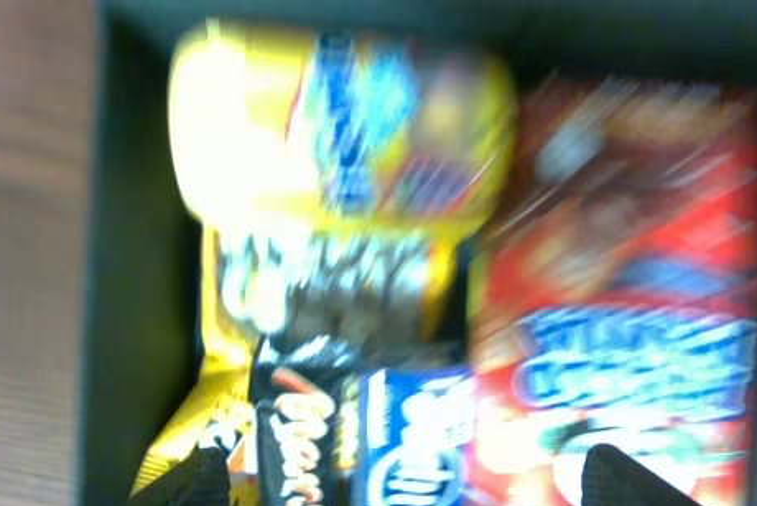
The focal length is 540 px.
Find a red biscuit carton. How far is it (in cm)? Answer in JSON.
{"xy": [621, 262], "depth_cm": 14.3}
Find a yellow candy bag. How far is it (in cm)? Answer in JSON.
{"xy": [343, 131], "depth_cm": 14.2}
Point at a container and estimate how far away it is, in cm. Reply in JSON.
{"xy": [744, 42], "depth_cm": 14.0}
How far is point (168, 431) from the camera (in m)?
0.190
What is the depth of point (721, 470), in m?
0.142
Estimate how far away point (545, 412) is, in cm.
14.3
